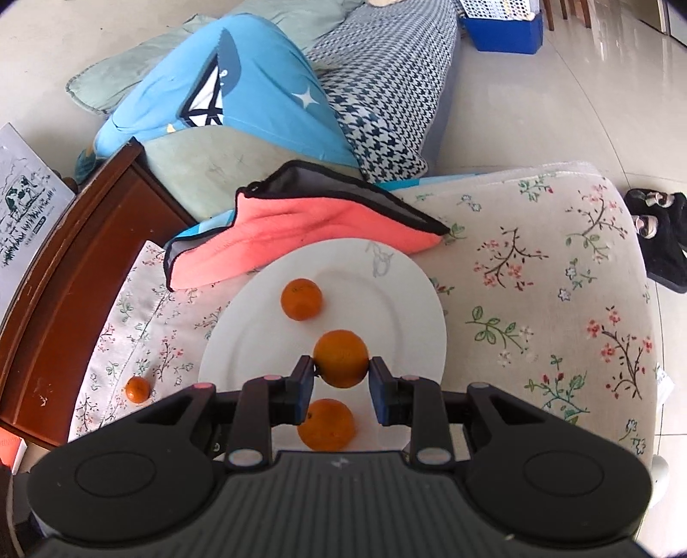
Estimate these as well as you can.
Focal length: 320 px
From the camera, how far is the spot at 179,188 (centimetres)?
It's about 45.0 centimetres away.
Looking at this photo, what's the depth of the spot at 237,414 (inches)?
It's about 2.9 inches away.
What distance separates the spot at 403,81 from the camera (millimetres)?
Approximately 514 millimetres.
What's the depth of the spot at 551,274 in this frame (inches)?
It's roughly 7.2 inches from the lens.
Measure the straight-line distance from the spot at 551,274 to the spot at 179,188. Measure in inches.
Estimated: 19.9 inches.
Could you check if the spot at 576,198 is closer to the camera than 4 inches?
Nope
